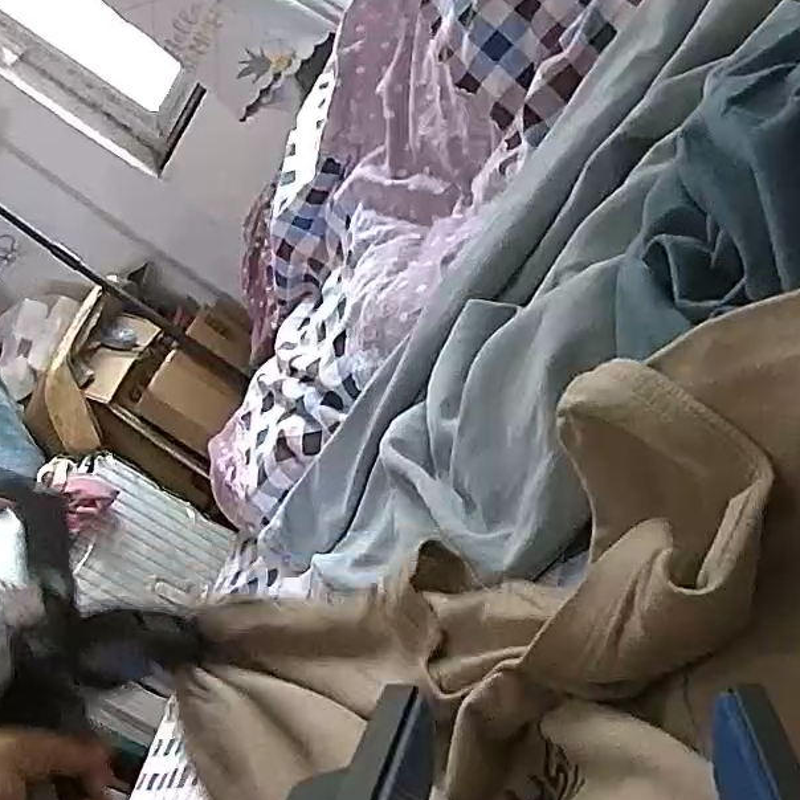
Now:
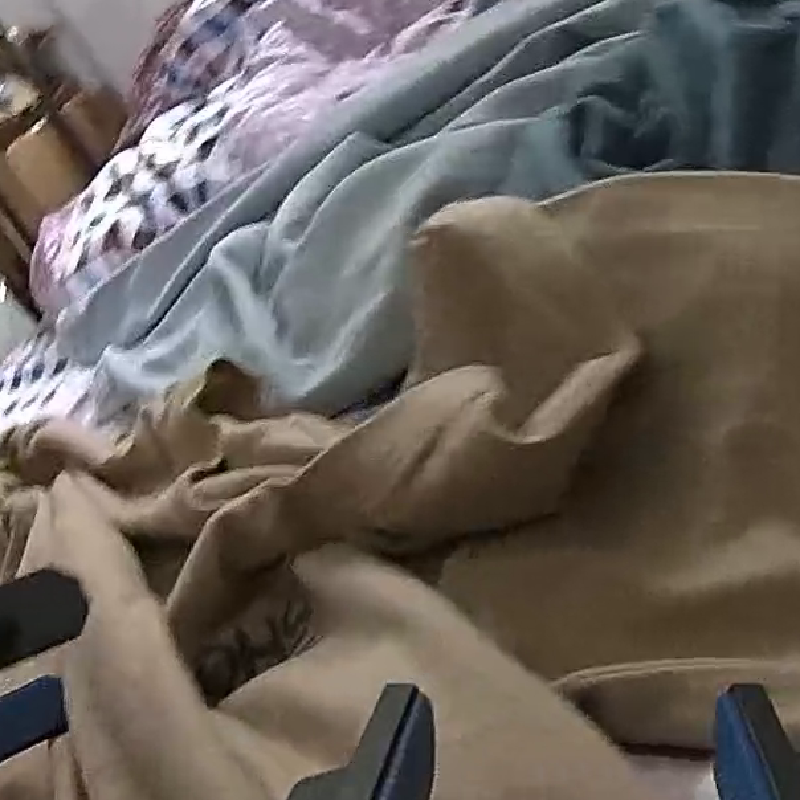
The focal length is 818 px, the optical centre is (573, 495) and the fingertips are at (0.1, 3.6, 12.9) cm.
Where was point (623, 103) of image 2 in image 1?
[691, 231]
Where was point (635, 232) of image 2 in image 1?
[737, 370]
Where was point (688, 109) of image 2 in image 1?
[743, 229]
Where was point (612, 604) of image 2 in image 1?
out of view
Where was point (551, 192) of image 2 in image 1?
[657, 346]
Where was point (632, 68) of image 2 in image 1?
[686, 191]
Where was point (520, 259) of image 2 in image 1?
[650, 419]
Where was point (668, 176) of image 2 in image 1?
[747, 310]
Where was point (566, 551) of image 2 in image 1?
[763, 660]
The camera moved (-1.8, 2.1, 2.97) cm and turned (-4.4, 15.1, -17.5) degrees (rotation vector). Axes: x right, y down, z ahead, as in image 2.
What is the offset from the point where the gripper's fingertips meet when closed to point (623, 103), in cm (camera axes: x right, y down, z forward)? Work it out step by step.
Match in image 1: (691, 231)
Lens distortion: too large to triangulate
Depth ≈ 25.5 cm
Right of the camera ≈ 1.7 cm
Down from the camera ≈ -13.3 cm
From the fingertips = (right, down, depth) − fingertips = (1.7, -13.3, 25.5) − (0.1, 3.6, 12.9) = (1.6, -16.9, 12.6) cm
Would closing now pinch that exact spot? no
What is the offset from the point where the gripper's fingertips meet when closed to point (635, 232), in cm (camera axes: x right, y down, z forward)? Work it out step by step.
Match in image 1: (737, 370)
Lens distortion: too large to triangulate
Depth ≈ 20.6 cm
Right of the camera ≈ 1.6 cm
Down from the camera ≈ -6.9 cm
From the fingertips = (right, down, depth) − fingertips = (1.6, -6.9, 20.6) − (0.1, 3.6, 12.9) = (1.5, -10.5, 7.7) cm
Would closing now pinch that exact spot? no
